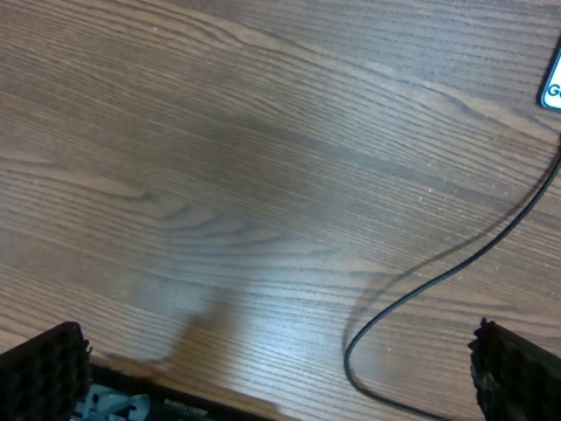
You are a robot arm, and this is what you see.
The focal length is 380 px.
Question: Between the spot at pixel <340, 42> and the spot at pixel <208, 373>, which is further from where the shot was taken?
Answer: the spot at pixel <208, 373>

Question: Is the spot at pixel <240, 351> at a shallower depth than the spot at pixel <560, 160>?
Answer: no

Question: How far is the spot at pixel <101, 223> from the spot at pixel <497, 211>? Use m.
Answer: 0.365 meters

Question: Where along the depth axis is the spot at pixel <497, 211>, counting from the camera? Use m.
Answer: 0.339 meters

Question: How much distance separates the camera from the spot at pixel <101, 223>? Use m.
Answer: 0.360 meters

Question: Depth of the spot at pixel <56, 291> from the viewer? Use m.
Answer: 0.380 meters

